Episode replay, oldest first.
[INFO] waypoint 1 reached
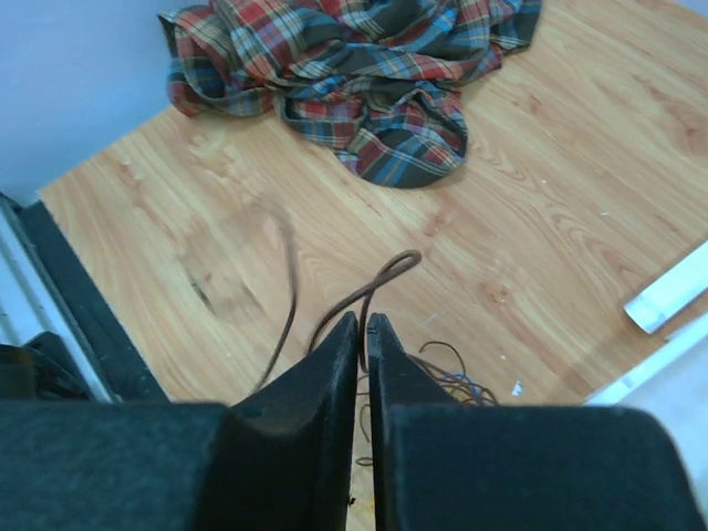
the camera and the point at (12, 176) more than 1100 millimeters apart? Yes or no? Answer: no
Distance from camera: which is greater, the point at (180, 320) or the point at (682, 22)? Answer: point at (682, 22)
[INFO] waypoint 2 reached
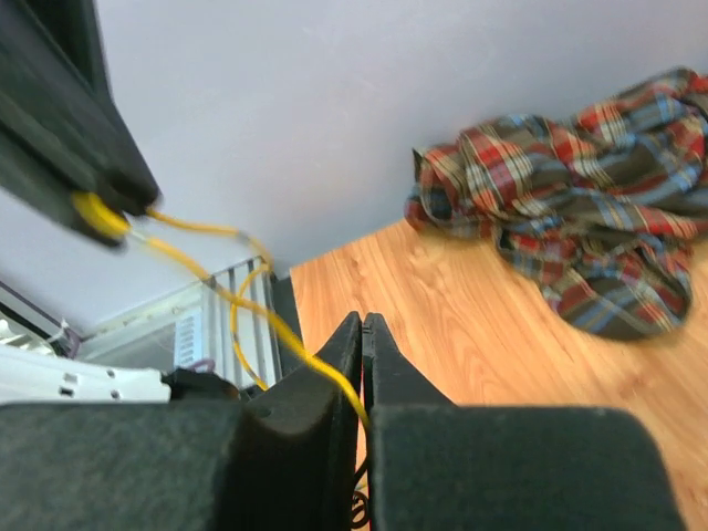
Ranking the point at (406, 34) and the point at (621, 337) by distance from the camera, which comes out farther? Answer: point at (406, 34)
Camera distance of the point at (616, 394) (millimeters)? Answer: 398
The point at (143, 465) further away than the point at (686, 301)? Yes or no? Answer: no
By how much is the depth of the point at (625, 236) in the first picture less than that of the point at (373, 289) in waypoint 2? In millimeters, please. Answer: 150
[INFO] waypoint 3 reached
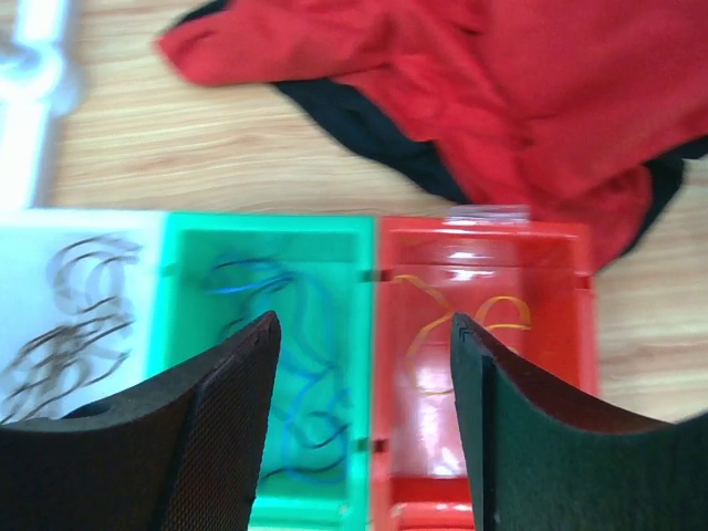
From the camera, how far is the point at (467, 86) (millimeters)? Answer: 336
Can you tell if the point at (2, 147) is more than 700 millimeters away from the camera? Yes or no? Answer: no
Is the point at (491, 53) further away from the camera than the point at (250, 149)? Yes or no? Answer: no
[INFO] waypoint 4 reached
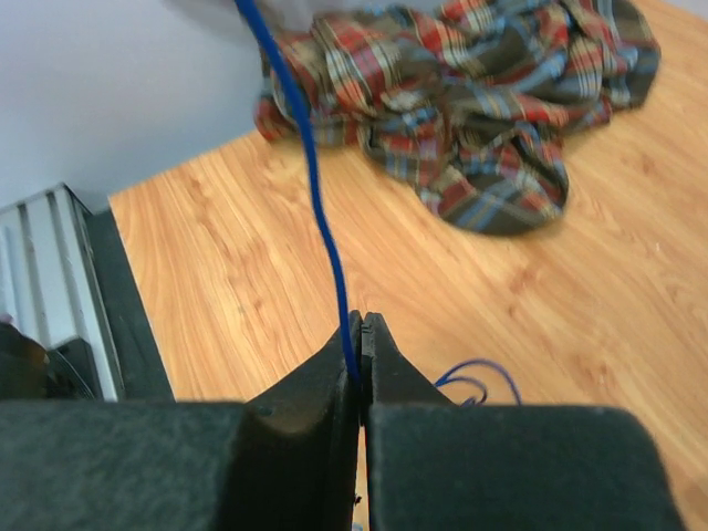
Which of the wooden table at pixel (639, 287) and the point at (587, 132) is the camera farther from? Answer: point at (587, 132)
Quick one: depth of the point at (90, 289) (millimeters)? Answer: 452
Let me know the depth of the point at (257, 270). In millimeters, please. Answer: 430
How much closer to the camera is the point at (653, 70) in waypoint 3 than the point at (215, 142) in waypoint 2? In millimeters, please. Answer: 347
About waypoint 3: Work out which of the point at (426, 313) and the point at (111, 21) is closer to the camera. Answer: point at (426, 313)
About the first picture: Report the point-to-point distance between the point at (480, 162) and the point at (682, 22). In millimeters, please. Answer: 311
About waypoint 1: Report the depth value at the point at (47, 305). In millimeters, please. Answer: 471
